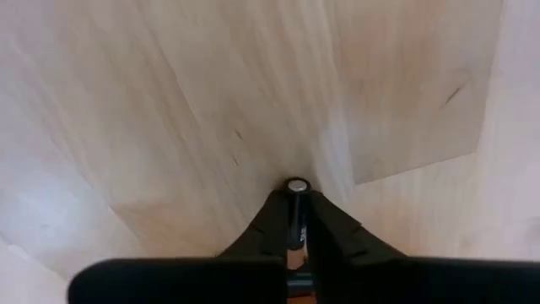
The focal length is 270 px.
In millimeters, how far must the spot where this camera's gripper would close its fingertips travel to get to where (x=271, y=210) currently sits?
27

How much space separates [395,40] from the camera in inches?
2.91

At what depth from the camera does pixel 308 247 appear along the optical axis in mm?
93

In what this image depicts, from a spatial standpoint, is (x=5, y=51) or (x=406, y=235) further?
(x=406, y=235)

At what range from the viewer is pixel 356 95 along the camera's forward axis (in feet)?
0.26

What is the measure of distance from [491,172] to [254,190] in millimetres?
89

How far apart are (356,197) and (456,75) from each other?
51mm

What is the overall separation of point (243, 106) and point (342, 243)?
46mm

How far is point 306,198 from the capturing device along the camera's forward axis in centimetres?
9.7

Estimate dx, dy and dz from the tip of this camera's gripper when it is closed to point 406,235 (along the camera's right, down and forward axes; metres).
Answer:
(0.047, 0.016, 0.006)

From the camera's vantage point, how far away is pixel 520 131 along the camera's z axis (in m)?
0.09

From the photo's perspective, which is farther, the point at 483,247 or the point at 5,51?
the point at 483,247

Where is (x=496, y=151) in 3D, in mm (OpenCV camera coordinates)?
(80, -1, 95)

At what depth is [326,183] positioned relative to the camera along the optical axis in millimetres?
98

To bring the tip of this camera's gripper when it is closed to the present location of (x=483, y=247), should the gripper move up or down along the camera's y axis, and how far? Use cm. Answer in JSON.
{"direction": "down", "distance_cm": 2.5}

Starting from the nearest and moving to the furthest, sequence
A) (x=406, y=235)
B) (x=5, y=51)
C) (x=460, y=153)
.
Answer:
(x=5, y=51)
(x=460, y=153)
(x=406, y=235)

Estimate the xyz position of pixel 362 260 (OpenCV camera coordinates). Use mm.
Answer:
(19, 22, 57)

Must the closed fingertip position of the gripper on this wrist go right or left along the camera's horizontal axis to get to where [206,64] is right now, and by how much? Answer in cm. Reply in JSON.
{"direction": "left", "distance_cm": 2.8}

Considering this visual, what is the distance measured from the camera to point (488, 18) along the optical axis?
0.07 metres

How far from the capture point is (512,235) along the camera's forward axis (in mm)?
122

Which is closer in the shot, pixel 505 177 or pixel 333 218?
pixel 333 218

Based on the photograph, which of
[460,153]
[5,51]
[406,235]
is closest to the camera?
[5,51]

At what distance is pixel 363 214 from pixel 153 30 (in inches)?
3.71

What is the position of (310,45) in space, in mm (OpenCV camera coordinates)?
(10, -29, 72)

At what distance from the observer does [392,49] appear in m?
0.07

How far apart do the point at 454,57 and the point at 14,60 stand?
0.392ft
